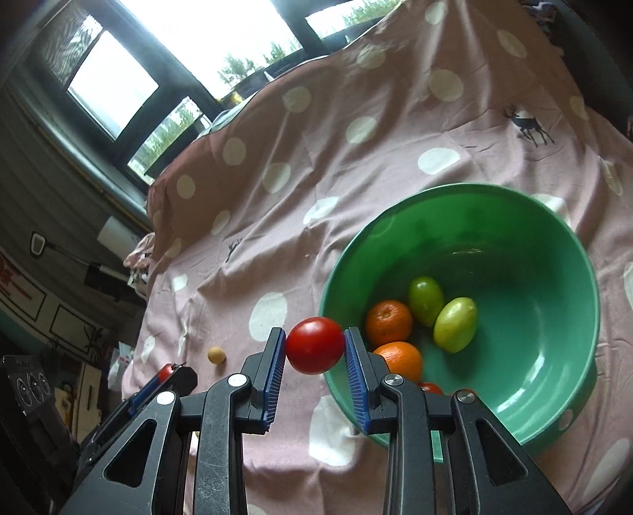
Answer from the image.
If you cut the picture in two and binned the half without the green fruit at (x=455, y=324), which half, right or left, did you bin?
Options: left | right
left
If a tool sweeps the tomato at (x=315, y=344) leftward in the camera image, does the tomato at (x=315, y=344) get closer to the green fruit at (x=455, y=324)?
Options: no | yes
no
